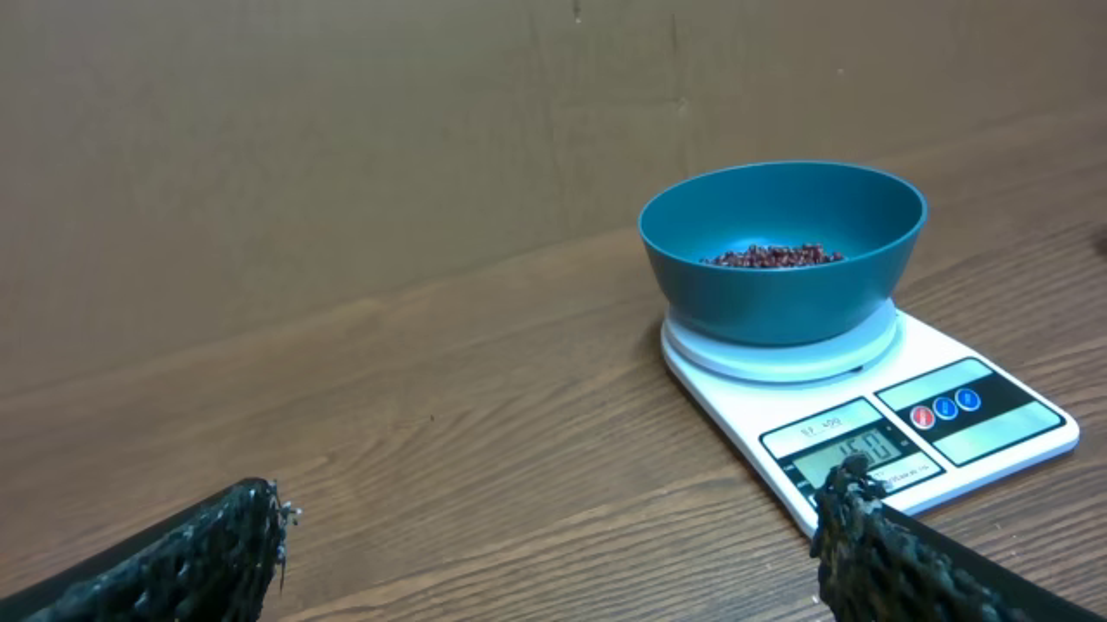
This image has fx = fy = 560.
Question: is the blue bowl seen at (839,206) more than 18 centimetres across
(Y/N)
Answer: N

Question: camera fixed. does the scale seen at (886,391) move left or right to get centred horizontally?
Answer: left

Question: To get to the scale seen at (886,391), does the blue bowl seen at (839,206) need to travel up or down in the frame?
Answer: down

Question: Assuming the camera doesn't move, which way should the blue bowl seen at (839,206) be pushed sideways so it sits in the horizontal centre of the image?
Answer: left

